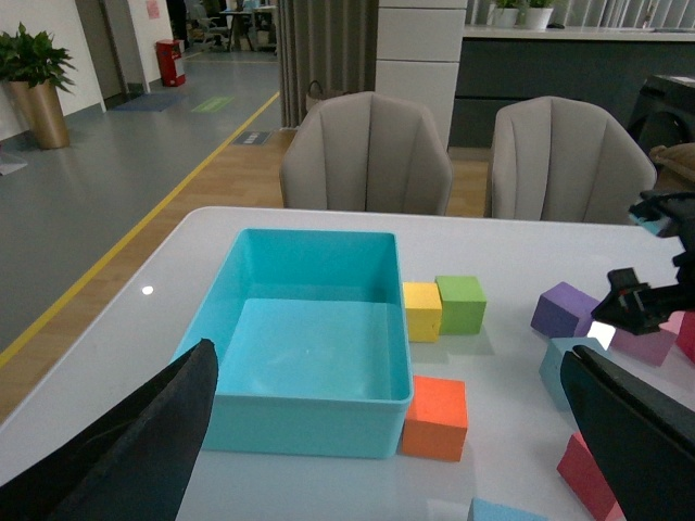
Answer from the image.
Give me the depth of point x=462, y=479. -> Estimated at 43cm.
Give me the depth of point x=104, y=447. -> Estimated at 7cm.
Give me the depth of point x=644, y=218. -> Estimated at 46cm.
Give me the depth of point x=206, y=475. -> Estimated at 43cm.
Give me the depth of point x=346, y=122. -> Estimated at 101cm.
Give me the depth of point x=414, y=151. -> Estimated at 102cm.
